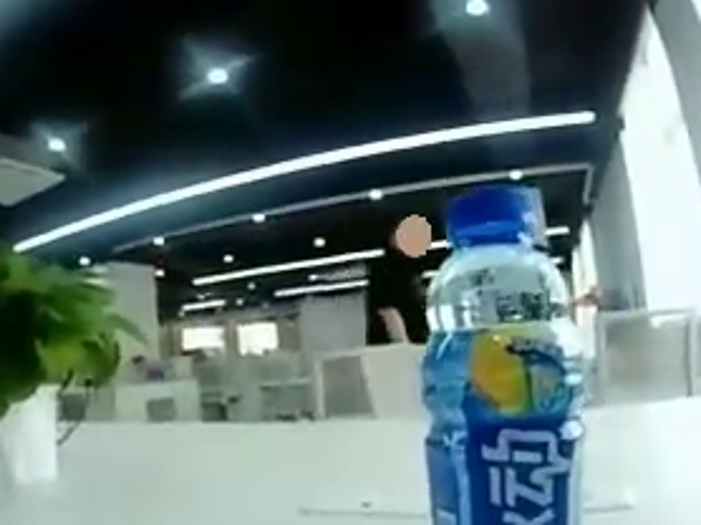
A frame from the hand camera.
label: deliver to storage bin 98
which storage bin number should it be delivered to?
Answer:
bin 98
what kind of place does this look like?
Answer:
an open office
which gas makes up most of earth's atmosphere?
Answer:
nitrogen
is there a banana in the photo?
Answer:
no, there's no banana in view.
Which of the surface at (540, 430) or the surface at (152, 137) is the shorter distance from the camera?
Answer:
The surface at (540, 430).
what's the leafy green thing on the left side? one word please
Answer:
plant
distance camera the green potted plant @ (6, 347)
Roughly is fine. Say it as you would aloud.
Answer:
Twenty-one inches.
